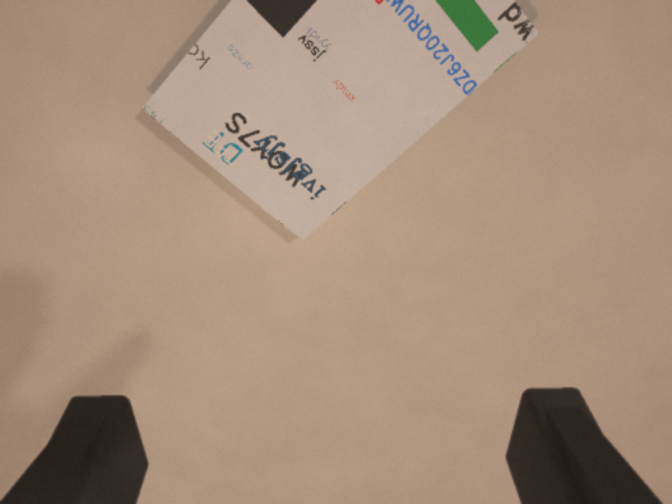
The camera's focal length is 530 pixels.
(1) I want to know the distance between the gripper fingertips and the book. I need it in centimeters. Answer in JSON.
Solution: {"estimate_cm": 23.7}
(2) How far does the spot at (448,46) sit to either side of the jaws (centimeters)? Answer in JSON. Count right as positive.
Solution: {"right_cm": 6.7}
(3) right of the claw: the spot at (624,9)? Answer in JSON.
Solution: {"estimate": true}
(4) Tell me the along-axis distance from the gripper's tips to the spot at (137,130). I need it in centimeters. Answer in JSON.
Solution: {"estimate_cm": 25.3}
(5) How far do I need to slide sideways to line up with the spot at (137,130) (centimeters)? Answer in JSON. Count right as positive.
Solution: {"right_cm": -11.4}
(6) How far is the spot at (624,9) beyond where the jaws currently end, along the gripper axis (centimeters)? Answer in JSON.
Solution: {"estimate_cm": 25.1}
